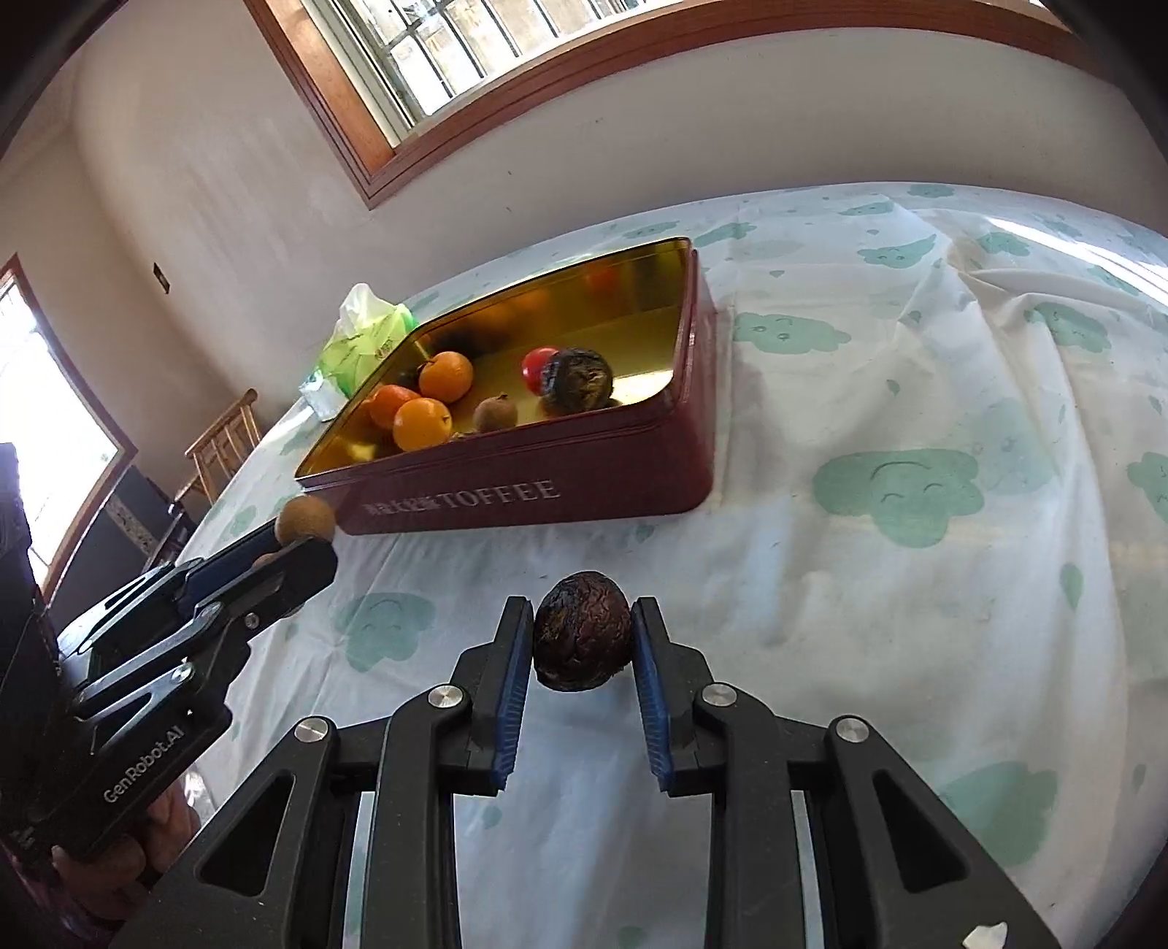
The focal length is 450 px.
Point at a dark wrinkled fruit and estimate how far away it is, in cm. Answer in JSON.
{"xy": [582, 647], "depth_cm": 10.4}
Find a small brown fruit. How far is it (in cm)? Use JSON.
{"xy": [496, 413], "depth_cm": 23.7}
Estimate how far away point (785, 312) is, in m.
0.226
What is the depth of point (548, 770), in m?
0.118
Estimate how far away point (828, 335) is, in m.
0.198
